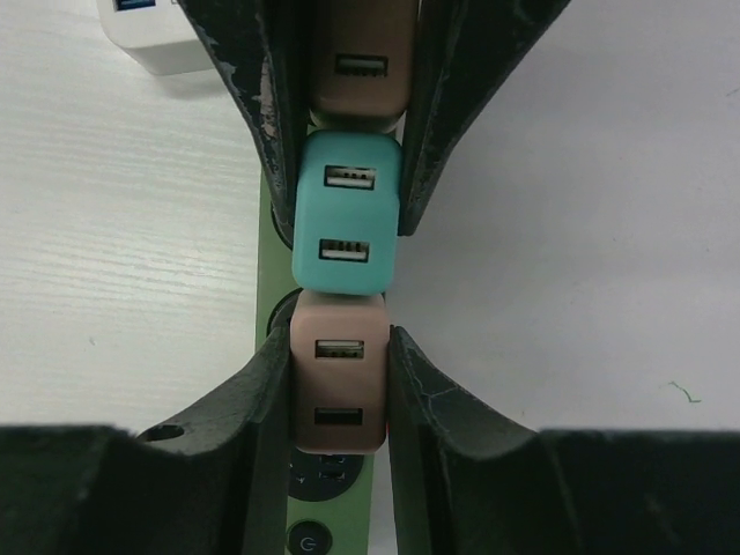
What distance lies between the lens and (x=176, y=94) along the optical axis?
0.615 ft

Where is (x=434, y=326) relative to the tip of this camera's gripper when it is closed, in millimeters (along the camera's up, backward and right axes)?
(-3, -61, 35)

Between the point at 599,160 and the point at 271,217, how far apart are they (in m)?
0.133

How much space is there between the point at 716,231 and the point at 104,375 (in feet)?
0.858

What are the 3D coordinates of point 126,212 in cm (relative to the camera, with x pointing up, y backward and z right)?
(2.6, -19.2, -9.6)

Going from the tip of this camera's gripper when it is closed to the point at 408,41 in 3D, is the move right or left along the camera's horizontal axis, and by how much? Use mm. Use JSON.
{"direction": "right", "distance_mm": 18}

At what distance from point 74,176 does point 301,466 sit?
0.141 m

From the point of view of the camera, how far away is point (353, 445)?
0.425 feet

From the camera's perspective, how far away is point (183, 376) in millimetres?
205

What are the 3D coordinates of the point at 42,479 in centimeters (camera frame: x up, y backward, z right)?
(-1.3, -3.1, -2.1)

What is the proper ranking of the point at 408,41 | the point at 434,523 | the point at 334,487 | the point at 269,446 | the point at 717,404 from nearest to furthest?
the point at 434,523
the point at 269,446
the point at 408,41
the point at 334,487
the point at 717,404

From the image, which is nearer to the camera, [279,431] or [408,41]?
[279,431]

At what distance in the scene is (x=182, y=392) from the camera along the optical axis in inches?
8.10

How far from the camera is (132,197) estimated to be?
0.630 feet

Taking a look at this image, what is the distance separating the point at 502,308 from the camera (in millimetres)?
211

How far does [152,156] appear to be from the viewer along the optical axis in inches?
7.49

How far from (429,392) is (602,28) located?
0.175m

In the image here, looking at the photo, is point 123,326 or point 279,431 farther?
point 123,326

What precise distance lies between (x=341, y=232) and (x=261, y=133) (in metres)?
0.030

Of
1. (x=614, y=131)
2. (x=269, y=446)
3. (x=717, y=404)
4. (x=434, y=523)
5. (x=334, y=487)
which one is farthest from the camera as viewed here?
(x=717, y=404)

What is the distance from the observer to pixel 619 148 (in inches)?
8.06

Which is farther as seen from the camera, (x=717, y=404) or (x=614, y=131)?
(x=717, y=404)

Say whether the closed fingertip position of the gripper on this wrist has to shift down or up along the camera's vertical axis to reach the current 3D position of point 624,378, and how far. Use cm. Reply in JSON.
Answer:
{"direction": "down", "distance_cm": 2.7}

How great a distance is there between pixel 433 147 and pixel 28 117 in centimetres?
16.8

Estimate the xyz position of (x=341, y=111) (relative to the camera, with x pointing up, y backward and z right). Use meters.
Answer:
(0.039, -0.116, -0.007)

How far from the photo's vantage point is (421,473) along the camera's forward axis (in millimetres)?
66

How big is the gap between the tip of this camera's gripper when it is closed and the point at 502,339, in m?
0.091
